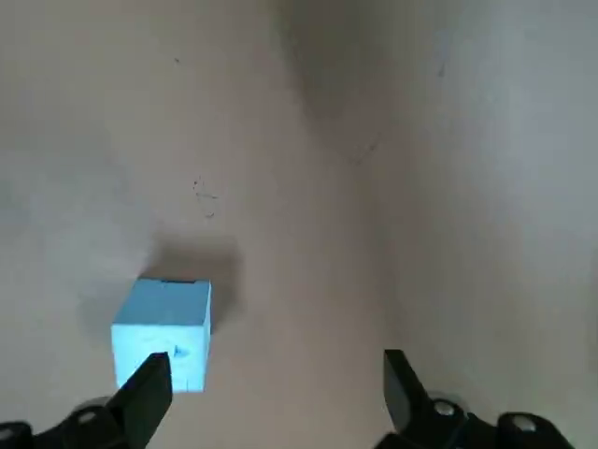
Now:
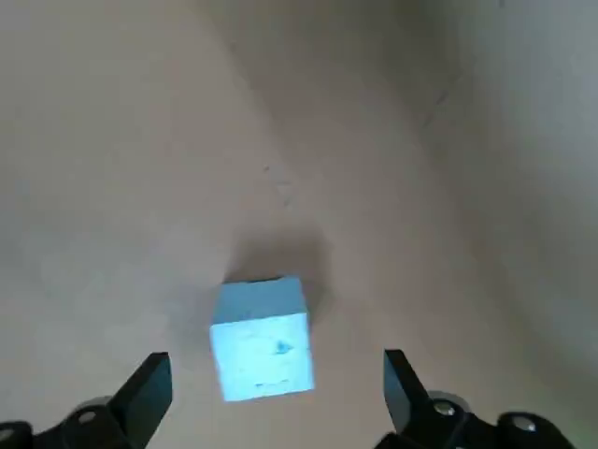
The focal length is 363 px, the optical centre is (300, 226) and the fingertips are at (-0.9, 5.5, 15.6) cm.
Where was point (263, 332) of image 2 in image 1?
[163, 337]
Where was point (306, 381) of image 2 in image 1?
[198, 384]
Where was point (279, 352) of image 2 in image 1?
[176, 355]
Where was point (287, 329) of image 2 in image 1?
[185, 337]
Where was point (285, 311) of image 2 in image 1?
[186, 321]
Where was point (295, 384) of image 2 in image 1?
[187, 386]
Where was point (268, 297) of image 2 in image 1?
[176, 302]
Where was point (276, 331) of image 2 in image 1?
[175, 337]
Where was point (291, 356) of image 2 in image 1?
[187, 361]
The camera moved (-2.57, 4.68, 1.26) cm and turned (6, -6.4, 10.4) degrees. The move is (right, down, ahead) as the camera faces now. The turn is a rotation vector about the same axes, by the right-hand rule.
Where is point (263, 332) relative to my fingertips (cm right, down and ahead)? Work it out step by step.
Match in image 1: (163, 337)
Lens distortion: small
Without the rotation = (163, 337) rotated by (-6, 6.4, -10.4) degrees = (228, 395)
Disparity in y = 395 - 332 = 63 px
Pixels from centre = 395 - 226 = 169 px
Depth = (focal length · move down - pixels from centre · move ahead) / disparity = (363 · 4.68 - 169 · 1.26) / 63 = (1698.84 - 212.94) / 63 = 1485.9 / 63 = 23.6 cm
Right of the camera = (x - centre x) · depth / focal length = (263 - 300) · 23.6 / 363 = -2.4 cm
Down from the camera = (y - centre y) · depth / focal length = (332 - 226) · 23.6 / 363 = 6.9 cm
Offset = (right, down, depth) - fingertips = (-2.4, 6.9, 23.6) - (-0.9, 5.5, 15.6) = (-1.5, 1.4, 8.0) cm
If I closed now, would that point be between the fingertips? no
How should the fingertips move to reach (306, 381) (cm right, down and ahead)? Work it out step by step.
Match in image 1: (198, 384)
Lens distortion: small
Without the rotation = (198, 384) rotated by (-6, 6.4, -10.4) degrees = (270, 441)
Disparity in y = 441 - 381 = 60 px
Pixels from centre = 441 - 226 = 215 px
Depth = (focal length · move down - pixels from centre · move ahead) / disparity = (363 · 4.68 - 215 · 1.26) / 60 = (1698.84 - 270.9) / 60 = 1427.94 / 60 = 23.8 cm
Right of the camera = (x - centre x) · depth / focal length = (306 - 300) · 23.8 / 363 = 0.4 cm
Down from the camera = (y - centre y) · depth / focal length = (381 - 226) · 23.8 / 363 = 10.2 cm
Offset = (right, down, depth) - fingertips = (0.4, 10.2, 23.8) - (-0.9, 5.5, 15.6) = (1.3, 4.7, 8.2) cm
If I closed now, would that point be between the fingertips? no
